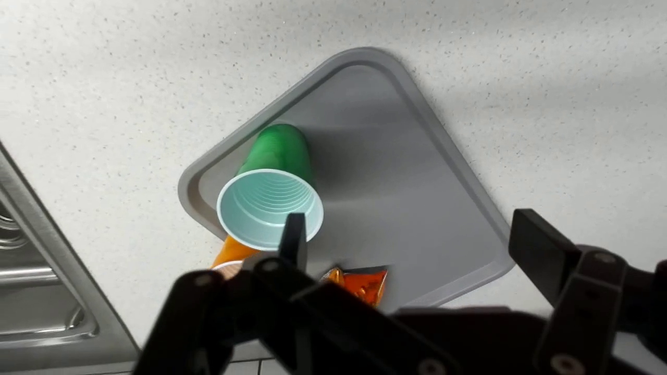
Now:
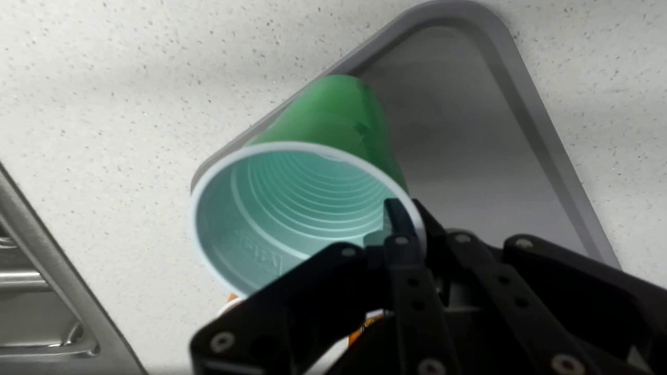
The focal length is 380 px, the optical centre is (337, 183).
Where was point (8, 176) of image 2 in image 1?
[26, 183]
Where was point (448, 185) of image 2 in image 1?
[379, 179]
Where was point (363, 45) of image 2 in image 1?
[304, 78]
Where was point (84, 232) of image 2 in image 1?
[88, 227]
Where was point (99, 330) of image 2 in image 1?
[99, 313]
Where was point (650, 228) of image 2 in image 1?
[535, 207]
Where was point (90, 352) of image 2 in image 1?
[91, 333]
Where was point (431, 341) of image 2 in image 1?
on the gripper
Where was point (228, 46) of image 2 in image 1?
[204, 81]
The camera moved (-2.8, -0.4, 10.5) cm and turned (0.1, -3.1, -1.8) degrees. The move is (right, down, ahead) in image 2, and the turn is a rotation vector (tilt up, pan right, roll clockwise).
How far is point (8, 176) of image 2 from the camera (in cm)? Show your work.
In image 1: (26, 183)
Lens distortion: small
Corrected for the turn = (26, 183) rotated by (-0.1, 3.1, 1.8) degrees = (59, 175)
Shift in x = 59 - 8 = 51 px
Pixels from centre = 59 - 337 = -278 px
Depth = (focal length × move right - pixels from centre × move ahead) / shift = (380 × (-2.8) - (-278) × 10.5) / 51 = (-1064 - (-2919)) / 51 = 1855 / 51 = 36.4 cm
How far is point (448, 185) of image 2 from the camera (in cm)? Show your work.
In image 1: (379, 179)
Lens distortion: small
Corrected for the turn = (379, 179) rotated by (-0.1, 3.1, 1.8) degrees = (400, 181)
Shift in x = 400 - 448 = -48 px
Pixels from centre = 400 - 337 = 63 px
Depth = (focal length × move right - pixels from centre × move ahead) / shift = (380 × (-2.8) - 63 × 10.5) / (-48) = (-1064 - 661.5) / (-48) = -1725.5 / (-48) = 35.9 cm
